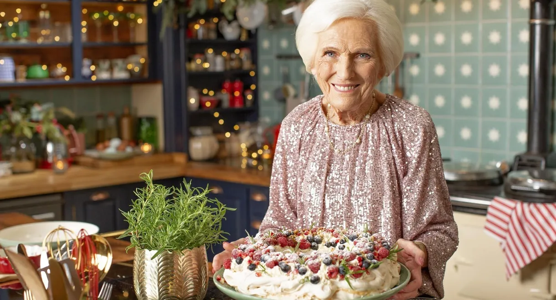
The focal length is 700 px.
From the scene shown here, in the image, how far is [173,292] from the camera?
139 cm

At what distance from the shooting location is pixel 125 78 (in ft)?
13.6

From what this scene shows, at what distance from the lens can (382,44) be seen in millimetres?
1592

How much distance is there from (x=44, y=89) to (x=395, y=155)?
3.06 meters

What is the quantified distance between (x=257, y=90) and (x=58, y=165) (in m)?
1.46

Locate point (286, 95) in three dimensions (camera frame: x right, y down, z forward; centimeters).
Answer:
(5, -34, 434)

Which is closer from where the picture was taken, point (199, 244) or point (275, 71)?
point (199, 244)

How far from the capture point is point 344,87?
157 cm

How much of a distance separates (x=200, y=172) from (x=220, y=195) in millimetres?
180

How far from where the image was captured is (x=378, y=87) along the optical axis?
388 centimetres

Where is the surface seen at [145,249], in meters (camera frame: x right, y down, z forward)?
(-0.26, 0.19, 1.37)

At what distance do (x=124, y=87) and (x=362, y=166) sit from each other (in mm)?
3166

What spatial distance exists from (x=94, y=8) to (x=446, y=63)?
2075 mm

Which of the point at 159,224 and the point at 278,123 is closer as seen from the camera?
the point at 159,224

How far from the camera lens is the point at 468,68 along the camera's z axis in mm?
3482

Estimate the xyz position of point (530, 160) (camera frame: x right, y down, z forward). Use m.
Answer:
(1.12, 0.05, 3.12)

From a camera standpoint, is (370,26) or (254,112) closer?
(370,26)

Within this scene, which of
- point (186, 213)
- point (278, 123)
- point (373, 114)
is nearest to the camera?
point (186, 213)

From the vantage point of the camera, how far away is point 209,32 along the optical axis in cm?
439

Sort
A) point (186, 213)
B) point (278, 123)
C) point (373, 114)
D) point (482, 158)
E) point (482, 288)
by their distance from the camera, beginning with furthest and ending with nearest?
point (278, 123)
point (482, 158)
point (482, 288)
point (373, 114)
point (186, 213)

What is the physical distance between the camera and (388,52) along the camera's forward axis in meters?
1.60

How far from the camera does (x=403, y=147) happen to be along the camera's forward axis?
161 centimetres

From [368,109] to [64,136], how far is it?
8.66 ft
